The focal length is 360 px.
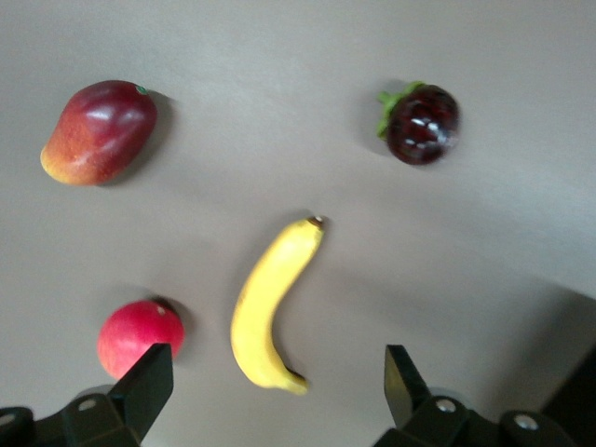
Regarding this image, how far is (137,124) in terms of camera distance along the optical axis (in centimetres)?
30.6

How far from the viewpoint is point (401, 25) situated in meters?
0.300

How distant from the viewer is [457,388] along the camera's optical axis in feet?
1.218

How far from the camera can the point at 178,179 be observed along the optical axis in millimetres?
355

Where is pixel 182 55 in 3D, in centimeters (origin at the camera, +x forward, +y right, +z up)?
(32.7, -10.9, 15.7)

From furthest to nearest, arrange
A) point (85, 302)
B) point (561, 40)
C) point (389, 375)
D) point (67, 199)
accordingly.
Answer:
point (85, 302), point (67, 199), point (561, 40), point (389, 375)

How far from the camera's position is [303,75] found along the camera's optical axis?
0.319 metres

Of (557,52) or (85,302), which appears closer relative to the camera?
(557,52)

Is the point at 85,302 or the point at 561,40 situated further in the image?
the point at 85,302

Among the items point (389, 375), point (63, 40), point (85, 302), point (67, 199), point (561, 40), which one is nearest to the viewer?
point (389, 375)

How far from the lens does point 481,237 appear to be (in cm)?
33.3

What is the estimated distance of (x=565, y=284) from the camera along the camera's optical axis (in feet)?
1.094

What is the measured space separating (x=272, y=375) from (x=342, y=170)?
0.215 metres

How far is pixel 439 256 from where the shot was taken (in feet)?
1.121

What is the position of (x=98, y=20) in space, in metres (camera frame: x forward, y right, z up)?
(0.329, -0.186, 0.191)

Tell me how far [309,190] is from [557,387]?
316mm

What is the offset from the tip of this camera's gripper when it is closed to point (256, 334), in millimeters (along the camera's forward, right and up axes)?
(180, -32, -40)

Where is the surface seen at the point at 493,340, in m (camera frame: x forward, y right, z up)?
(0.355, 0.190, -0.112)

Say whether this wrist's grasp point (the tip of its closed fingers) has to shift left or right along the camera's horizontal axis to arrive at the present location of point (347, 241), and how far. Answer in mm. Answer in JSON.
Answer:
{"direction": "right", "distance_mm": 56}

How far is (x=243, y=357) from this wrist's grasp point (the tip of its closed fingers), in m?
0.205

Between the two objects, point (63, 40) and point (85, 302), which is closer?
point (63, 40)

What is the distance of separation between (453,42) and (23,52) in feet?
1.298

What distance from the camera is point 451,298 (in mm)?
350

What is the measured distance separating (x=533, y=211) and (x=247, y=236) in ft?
0.873

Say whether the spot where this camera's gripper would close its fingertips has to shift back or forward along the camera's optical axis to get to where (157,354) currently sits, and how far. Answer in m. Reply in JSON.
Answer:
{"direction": "back", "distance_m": 0.027}

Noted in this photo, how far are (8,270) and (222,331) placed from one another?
25.4cm

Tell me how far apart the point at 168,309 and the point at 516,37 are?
40.0cm
